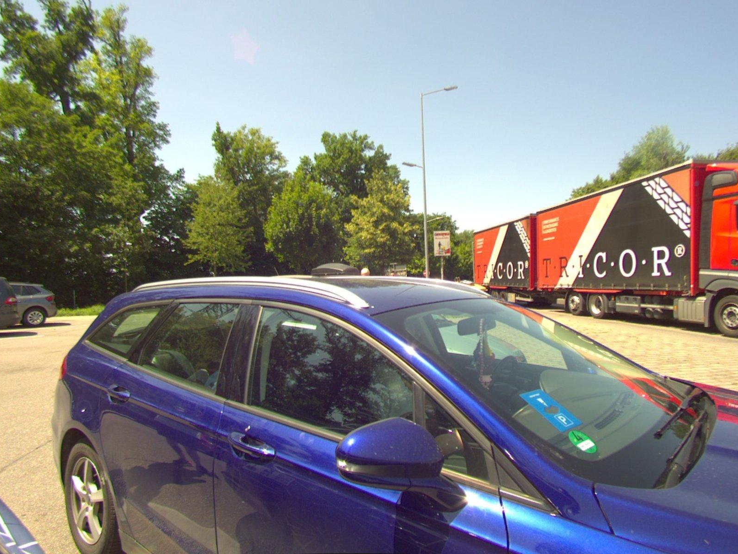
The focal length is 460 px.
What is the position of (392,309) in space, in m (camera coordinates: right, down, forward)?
(0.12, 0.17, 2.49)

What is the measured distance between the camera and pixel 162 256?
123 feet

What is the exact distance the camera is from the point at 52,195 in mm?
25251

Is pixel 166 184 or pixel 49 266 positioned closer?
pixel 49 266

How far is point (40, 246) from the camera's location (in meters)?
24.0

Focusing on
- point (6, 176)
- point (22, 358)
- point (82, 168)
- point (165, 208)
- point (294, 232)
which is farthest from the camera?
point (165, 208)

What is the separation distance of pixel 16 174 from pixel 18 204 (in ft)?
14.7

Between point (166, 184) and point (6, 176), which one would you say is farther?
point (166, 184)

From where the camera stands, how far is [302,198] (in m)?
35.6

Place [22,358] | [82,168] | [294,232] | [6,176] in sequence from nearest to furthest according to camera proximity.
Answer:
[22,358], [6,176], [82,168], [294,232]

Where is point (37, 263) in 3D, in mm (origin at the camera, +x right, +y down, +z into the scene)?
(-19498, -742, 26422)

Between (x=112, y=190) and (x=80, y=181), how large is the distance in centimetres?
205

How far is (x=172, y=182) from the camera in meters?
42.4

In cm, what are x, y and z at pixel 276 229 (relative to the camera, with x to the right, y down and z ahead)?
(-701, -348, 3445)

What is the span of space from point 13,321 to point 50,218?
18.7m

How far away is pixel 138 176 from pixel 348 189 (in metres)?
39.1

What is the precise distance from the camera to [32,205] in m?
28.1

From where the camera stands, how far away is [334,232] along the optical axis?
36369 mm

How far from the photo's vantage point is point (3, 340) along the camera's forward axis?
40.6ft

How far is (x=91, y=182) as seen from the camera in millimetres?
27802

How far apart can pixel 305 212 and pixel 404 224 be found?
43.7 feet

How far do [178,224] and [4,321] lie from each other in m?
25.2

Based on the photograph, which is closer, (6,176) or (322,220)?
(6,176)
